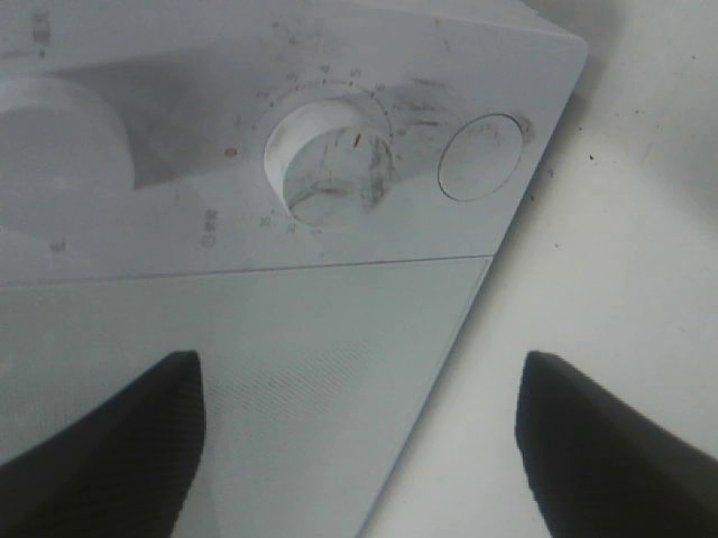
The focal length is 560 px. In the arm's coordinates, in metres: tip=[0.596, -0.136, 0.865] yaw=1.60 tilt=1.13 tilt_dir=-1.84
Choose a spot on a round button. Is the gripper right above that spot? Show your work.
Round button: at (482, 156)
Where the gripper would land: (714, 332)
Offset right in the picture ≈ -0.057 m
Offset up in the picture ≈ 0.057 m
Picture right, in the arm's axes = (cos(yaw), sin(yaw)) = (cos(1.60), sin(1.60)) = (-0.029, 1.000)
Picture up, in the arm's axes = (-sin(yaw), cos(yaw)) = (-1.000, -0.029)
Move = offset right × picture right + offset up × picture up = -0.057 × (-0.029, 1.000) + 0.057 × (-1.000, -0.029) = (-0.055, -0.059) m
Target = tip + move = (0.596, -0.136) + (-0.055, -0.059) = (0.541, -0.195) m
Distance to move = √((-0.055)² + (-0.059)²) = 0.081 m
Lined up (within 0.02 m)? 0.081 ≥ 0.02, so no
